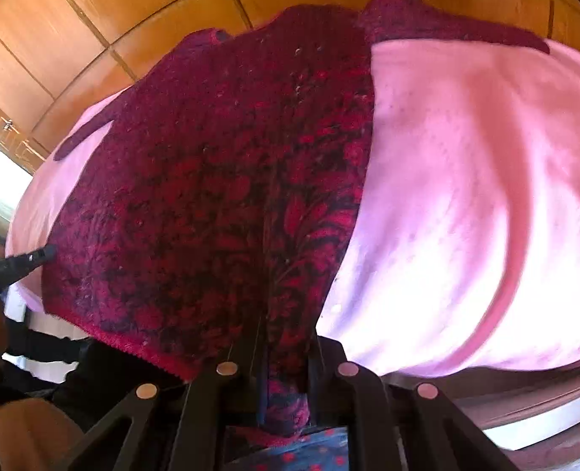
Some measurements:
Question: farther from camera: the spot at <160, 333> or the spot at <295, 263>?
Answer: the spot at <160, 333>

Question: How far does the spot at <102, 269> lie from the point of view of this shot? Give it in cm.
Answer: about 17.1 centimetres

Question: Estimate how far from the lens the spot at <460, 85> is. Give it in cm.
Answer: about 15.0 centimetres

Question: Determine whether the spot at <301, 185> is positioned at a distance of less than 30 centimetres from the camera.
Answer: yes

